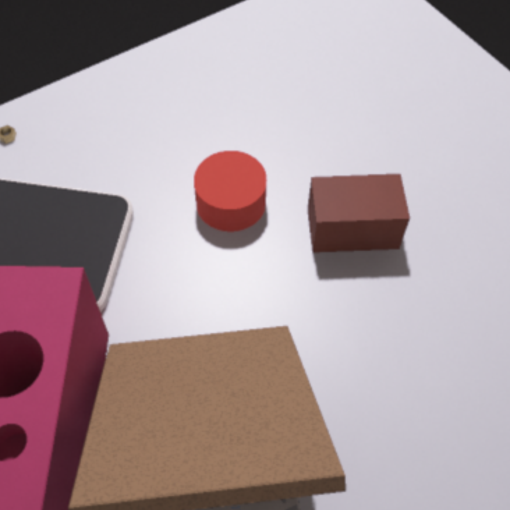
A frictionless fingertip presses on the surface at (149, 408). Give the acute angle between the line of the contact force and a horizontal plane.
around 47 deg
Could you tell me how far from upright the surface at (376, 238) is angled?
around 0 deg
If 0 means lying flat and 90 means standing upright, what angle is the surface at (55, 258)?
around 0 deg
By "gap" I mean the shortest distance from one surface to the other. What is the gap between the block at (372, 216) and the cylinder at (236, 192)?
around 0.9 inches
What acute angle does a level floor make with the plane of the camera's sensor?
around 31 deg
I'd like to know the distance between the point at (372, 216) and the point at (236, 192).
around 2.9 inches
